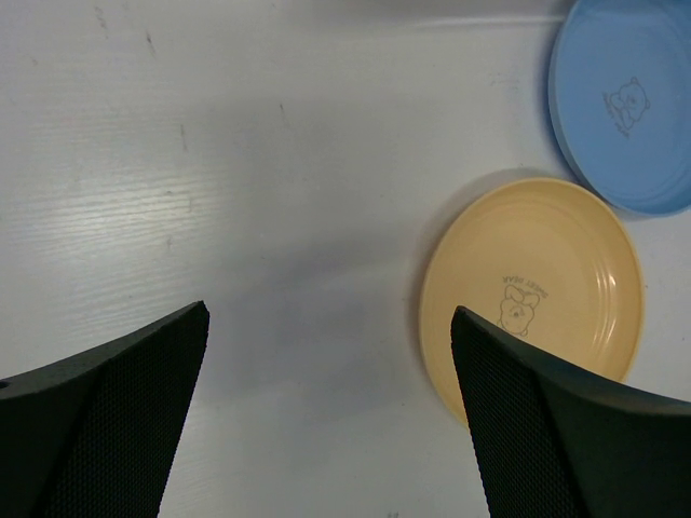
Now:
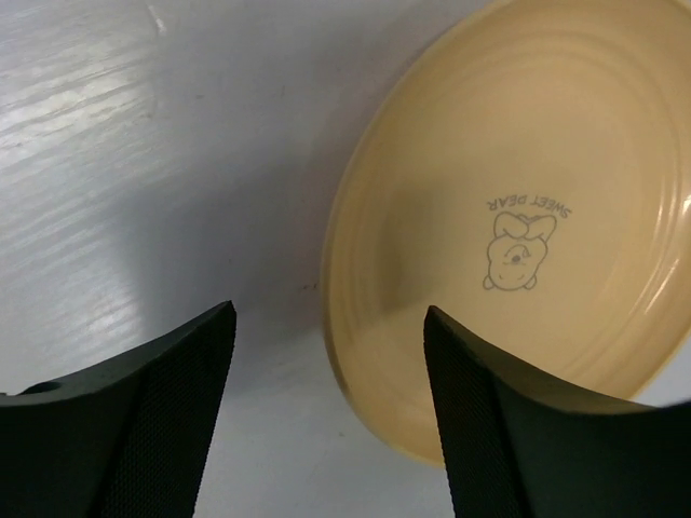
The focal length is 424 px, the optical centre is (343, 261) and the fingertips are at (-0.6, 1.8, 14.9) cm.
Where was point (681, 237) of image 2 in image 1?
[615, 308]
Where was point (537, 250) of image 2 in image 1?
[528, 313]
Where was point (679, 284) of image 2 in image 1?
[620, 332]
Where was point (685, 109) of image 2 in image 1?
[603, 241]
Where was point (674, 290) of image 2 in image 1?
[618, 335]
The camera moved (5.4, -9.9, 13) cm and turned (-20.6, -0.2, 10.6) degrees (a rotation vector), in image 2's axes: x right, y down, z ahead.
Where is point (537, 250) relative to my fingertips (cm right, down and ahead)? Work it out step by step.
In image 1: (528, 313)
Lens distortion: small
With the camera's turn undone = (528, 313) rotated by (20.6, 0.2, -10.6) degrees = (529, 122)
Shift in y = 122 − 250 = -128 px
Pixels from centre = 122 − 261 = -139 px
Depth = (focal length × move down − pixels from centre × move ahead) / shift = (424 × (-9.9) − (-139) × 13) / (-128) = (-4197.6 − (-1807)) / (-128) = -2390.6 / (-128) = 18.7 cm
Right of the camera = (x − centre x) × depth / focal length = (537 − 343) × 18.7 / 424 = 8.6 cm
Down from the camera = (y − centre y) × depth / focal length = (250 − 261) × 18.7 / 424 = -0.5 cm
From the fingertips = (right, down, depth) − fingertips = (8.6, -0.5, 18.7) − (-0.6, 1.8, 14.9) = (9.2, -2.3, 3.8) cm
Between the fingers? no
